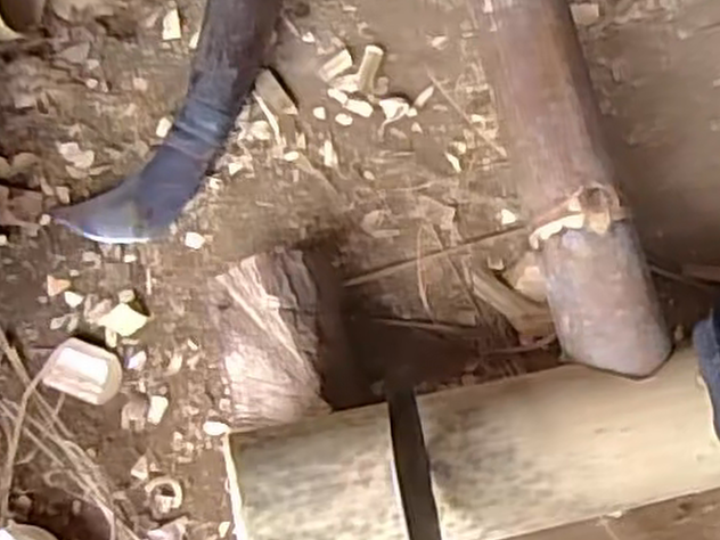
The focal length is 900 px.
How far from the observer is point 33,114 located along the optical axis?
609 mm

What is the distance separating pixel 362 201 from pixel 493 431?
208 millimetres

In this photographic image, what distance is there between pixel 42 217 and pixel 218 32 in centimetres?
16.2

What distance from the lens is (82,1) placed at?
25.23 inches

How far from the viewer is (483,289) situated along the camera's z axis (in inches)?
21.50

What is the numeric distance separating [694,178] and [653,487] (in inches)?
8.93

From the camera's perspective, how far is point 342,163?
58.9 cm

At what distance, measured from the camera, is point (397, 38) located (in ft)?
2.02

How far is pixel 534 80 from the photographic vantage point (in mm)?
494

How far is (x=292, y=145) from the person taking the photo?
1.948 feet

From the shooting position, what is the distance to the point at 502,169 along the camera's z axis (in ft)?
1.90

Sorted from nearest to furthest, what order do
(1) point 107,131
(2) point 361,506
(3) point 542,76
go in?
(2) point 361,506
(3) point 542,76
(1) point 107,131

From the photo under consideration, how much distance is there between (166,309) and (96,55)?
18.8 cm

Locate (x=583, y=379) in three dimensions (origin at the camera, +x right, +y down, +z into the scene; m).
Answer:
(0.112, 0.055, 0.444)

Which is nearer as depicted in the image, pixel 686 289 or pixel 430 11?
pixel 686 289

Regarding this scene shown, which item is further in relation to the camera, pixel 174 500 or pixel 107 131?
pixel 107 131

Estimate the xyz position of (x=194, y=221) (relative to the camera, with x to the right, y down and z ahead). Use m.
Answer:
(-0.105, -0.031, 0.583)

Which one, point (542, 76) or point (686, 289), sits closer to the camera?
point (542, 76)

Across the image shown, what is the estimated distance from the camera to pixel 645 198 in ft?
1.86

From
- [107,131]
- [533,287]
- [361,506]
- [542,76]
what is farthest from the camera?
[107,131]

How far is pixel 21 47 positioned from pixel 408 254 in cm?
30.4

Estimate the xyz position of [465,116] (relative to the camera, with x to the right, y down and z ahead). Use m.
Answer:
(0.068, -0.099, 0.586)

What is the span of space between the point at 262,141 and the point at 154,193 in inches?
3.03
